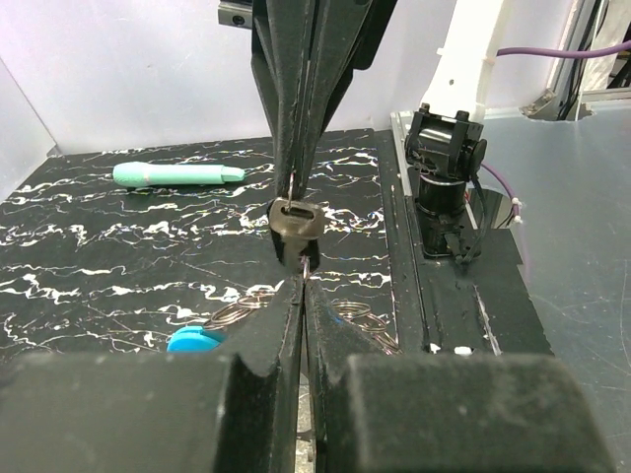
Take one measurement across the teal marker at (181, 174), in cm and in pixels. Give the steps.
Actual size ≈ 23.6 cm
Endpoints: (112, 174), (244, 174)
Apparent size = 244 - 112 = 132 px
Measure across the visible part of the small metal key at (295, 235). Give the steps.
Actual size ≈ 2.0 cm
Endpoints: (272, 235), (320, 235)
Apparent size = 320 - 272 = 48 px
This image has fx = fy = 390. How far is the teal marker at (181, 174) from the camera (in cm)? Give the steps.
Distance from the camera = focal length · actual size / apparent size = 390 · 23.6 / 132 = 69.7 cm
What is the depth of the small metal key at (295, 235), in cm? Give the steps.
Distance from the camera = focal length · actual size / apparent size = 390 · 2.0 / 48 = 16.2 cm
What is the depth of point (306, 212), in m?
0.163
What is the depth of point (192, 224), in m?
0.602
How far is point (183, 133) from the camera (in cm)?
81.8
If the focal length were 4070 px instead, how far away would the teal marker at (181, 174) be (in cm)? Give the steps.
Distance from the camera = focal length · actual size / apparent size = 4070 · 23.6 / 132 = 727.7 cm
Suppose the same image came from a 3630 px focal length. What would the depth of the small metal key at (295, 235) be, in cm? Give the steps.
Distance from the camera = focal length · actual size / apparent size = 3630 · 2.0 / 48 = 151.2 cm
